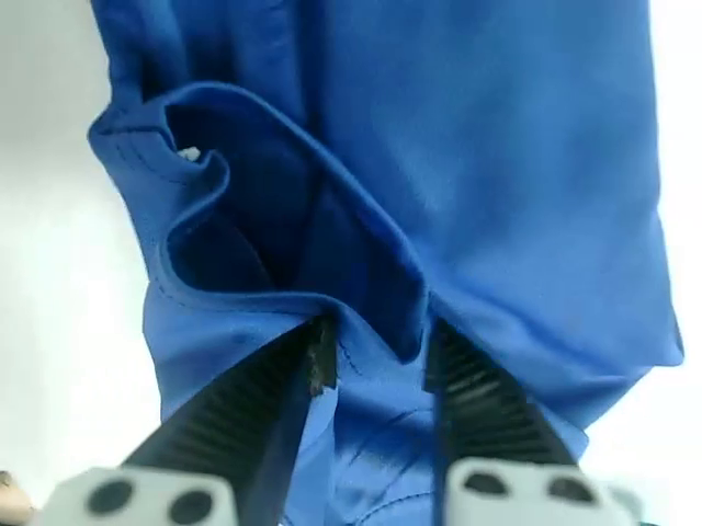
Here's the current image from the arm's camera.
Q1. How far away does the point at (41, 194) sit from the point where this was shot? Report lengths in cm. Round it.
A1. 15 centimetres

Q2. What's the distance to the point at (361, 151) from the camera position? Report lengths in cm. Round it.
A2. 13 centimetres

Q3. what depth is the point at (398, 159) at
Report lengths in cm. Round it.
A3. 13 centimetres

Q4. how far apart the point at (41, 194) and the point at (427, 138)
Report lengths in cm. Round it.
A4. 12 centimetres

